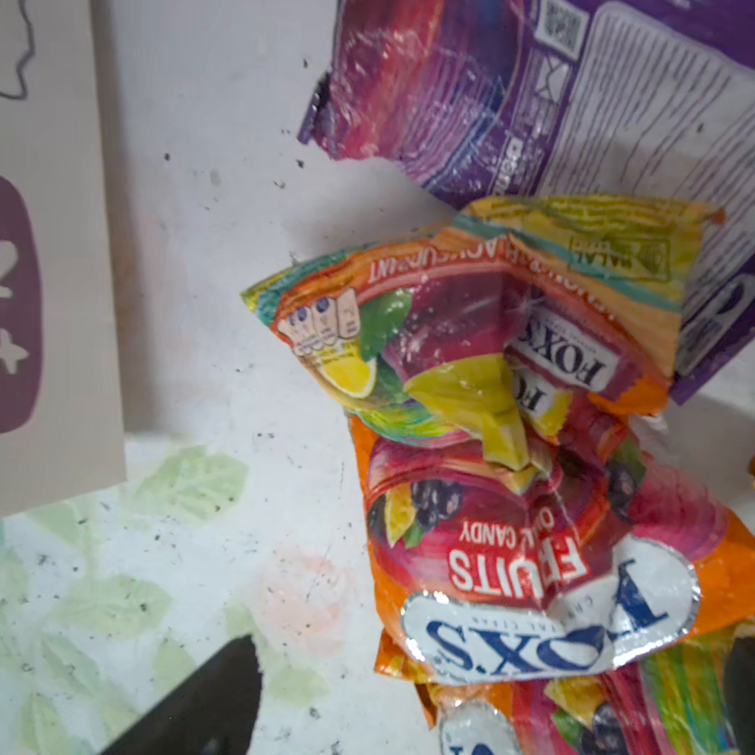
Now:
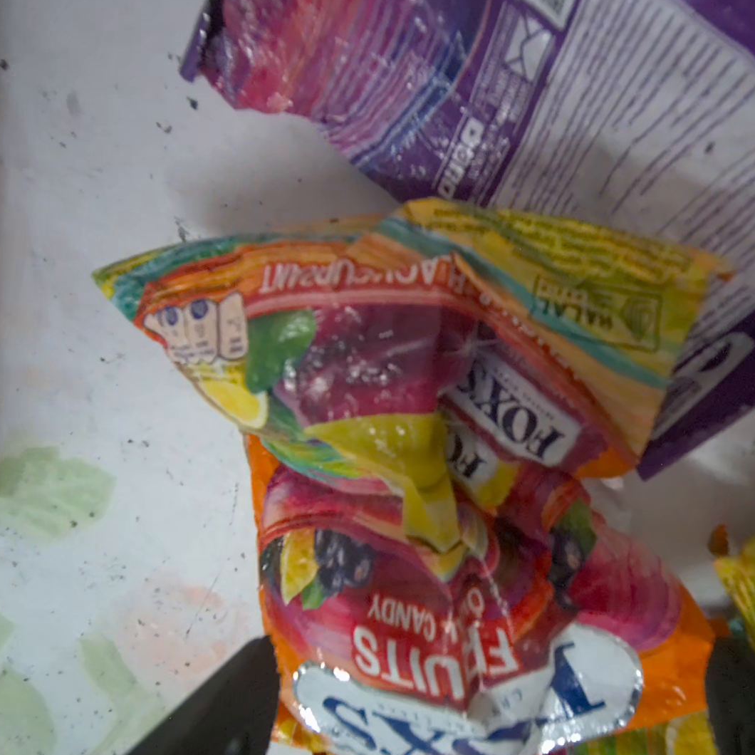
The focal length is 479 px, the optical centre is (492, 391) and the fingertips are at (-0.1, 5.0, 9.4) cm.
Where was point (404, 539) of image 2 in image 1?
[485, 470]
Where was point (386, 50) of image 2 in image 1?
[445, 98]
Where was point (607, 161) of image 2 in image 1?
[623, 153]
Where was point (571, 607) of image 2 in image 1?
[627, 519]
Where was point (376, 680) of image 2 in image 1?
[470, 594]
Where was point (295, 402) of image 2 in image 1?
[397, 361]
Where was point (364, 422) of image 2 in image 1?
[450, 366]
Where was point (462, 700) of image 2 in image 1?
[542, 601]
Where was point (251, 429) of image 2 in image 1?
[358, 404]
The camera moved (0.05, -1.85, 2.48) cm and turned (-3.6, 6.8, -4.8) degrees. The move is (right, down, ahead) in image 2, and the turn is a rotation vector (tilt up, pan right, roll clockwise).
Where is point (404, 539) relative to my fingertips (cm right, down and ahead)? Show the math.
In image 1: (485, 470)
Lens distortion: small
With the camera's turn undone = (485, 470) rotated by (3.6, -6.8, 4.8) degrees = (423, 437)
Parallax in y = 437 - 539 = -102 px
Pixels from centre = 437 - 391 = 46 px
Depth = (focal length × move down - pixels from centre × move ahead) / parallax = (479 × (-1.85) - 46 × 2.48) / (-102) = (-886.15 - 114.08) / (-102) = -1000.23 / (-102) = 9.8 cm
Right of the camera ≈ -1.8 cm
Down from the camera ≈ 2.8 cm
Offset = (right, down, depth) - fingertips = (-1.8, 2.8, 9.8) - (-0.1, 5.0, 9.4) = (-1.7, -2.2, 0.4) cm
Between the fingers? no
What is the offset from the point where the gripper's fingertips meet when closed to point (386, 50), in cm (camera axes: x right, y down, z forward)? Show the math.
In image 1: (445, 98)
Lens distortion: small
With the camera's turn undone = (445, 98) rotated by (3.6, -6.8, 4.8) degrees = (411, 44)
Parallax in x = 411 - 386 = 25 px
Pixels from centre = 411 - 492 = -81 px
Depth = (focal length × move right - pixels from centre × move ahead) / parallax = (479 × 0.05 - (-81) × 2.48) / 25 = (23.95 - (-200.88)) / 25 = 224.83 / 25 = 9.0 cm
Right of the camera ≈ -2.0 cm
Down from the camera ≈ -6.0 cm
Offset = (right, down, depth) - fingertips = (-2.0, -6.0, 9.0) - (-0.1, 5.0, 9.4) = (-1.9, -11.0, -0.4) cm
Between the fingers? no
